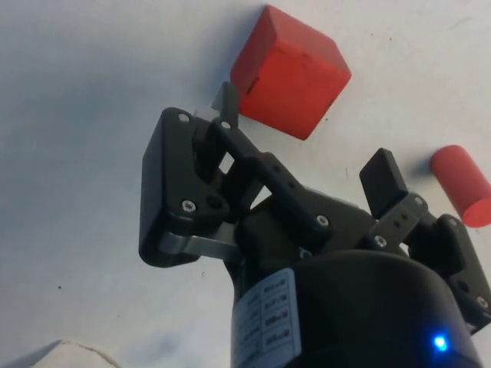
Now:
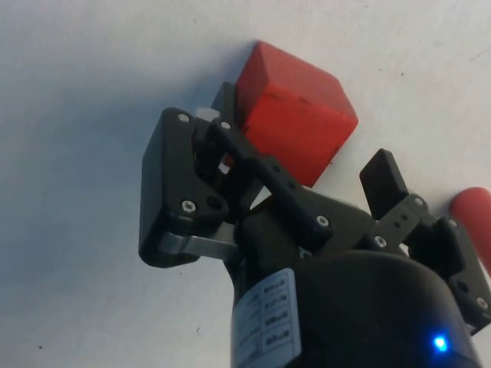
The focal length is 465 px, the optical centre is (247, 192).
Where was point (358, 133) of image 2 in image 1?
[351, 92]
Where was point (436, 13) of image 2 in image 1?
out of view
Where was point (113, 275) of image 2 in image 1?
[128, 219]
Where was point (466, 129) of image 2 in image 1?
[445, 91]
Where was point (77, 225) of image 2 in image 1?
[99, 171]
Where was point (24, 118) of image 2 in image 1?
[58, 69]
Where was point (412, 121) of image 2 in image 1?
[398, 83]
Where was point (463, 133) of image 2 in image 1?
[442, 95]
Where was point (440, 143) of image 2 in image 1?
[422, 104]
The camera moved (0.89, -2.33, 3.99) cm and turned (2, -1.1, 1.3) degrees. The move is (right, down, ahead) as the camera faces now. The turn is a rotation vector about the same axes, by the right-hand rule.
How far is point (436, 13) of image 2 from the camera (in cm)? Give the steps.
In image 1: out of view, so can't triangulate
Estimated depth ≈ 24.3 cm
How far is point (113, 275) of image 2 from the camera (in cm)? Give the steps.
In image 1: (128, 219)
Lens distortion: small
Corrected for the turn = (128, 219) rotated by (-2, 1.1, -1.3) degrees = (138, 238)
Shift in y = 238 − 275 = -37 px
Pixels from centre = 238 − 192 = 46 px
Depth = (focal length × move down − pixels from centre × move ahead) / shift = (465 × (-2.33) − 46 × 3.99) / (-37) = (-1083.45 − 183.54) / (-37) = -1266.99 / (-37) = 34.2 cm
